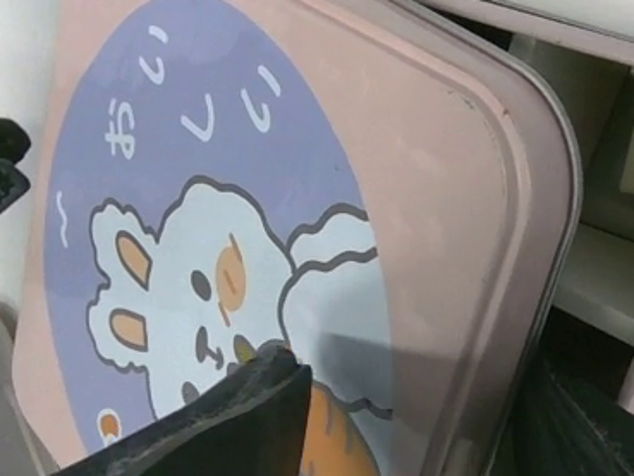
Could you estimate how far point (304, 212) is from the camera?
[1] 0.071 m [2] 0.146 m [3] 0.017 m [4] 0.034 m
[2]
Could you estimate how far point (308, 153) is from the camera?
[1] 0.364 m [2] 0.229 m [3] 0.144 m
[3]
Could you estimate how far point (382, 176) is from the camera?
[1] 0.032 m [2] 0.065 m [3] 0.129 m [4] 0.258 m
[3]
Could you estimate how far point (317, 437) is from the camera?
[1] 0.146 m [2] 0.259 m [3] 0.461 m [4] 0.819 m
[1]
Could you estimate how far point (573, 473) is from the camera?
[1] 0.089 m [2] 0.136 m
[1]
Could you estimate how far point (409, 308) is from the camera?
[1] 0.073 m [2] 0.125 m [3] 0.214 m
[2]
